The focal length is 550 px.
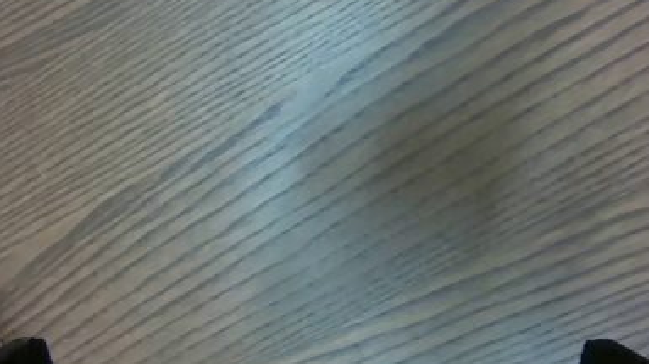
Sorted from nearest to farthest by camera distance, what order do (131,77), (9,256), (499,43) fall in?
(499,43), (131,77), (9,256)

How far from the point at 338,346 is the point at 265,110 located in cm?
13.1

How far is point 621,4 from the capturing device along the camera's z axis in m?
0.253

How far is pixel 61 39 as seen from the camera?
0.283 m

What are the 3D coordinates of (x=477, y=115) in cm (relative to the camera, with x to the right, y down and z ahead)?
(7.4, -3.2, 26.9)

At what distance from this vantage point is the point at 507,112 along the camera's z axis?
26.7 cm

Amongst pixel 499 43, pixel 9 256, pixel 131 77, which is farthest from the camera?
pixel 9 256

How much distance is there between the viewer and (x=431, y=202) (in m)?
0.278

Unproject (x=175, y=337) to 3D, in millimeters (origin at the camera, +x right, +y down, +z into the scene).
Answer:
(-84, 87, 306)

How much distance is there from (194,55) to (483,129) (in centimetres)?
14.9

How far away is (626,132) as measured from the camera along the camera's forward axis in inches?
10.36

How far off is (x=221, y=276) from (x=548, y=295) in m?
0.169

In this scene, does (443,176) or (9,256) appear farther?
(9,256)

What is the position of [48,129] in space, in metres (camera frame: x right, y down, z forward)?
(-0.150, -0.029, 0.292)

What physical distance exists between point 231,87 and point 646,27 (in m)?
0.198

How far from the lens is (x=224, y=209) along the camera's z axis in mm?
290

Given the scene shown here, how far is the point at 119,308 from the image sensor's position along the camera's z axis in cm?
30.7

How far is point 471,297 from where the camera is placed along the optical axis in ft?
0.935

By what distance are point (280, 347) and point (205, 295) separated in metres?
0.050

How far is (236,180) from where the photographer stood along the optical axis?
0.940 ft

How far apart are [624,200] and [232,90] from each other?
0.199 m

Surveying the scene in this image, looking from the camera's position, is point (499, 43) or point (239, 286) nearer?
point (499, 43)
